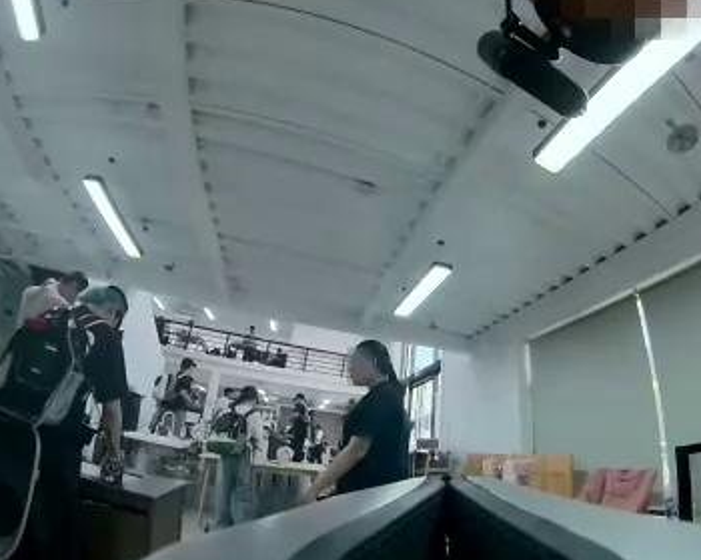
How much extra depth does pixel (191,233) have over pixel (465,189)?
1.25 metres.

Is pixel (427,87) more remote from the camera than pixel (493,263)?
No.

At what distance from the camera does pixel (575,191) appear?
1.87 metres.

So how far away from us is pixel (431,287) in this picture?
2.83 metres.

distance from camera to pixel (399,261)?
3.03 metres.

In three-dimensional space, how far apart are pixel (399,261) and pixel (493,263)?
0.97 metres.

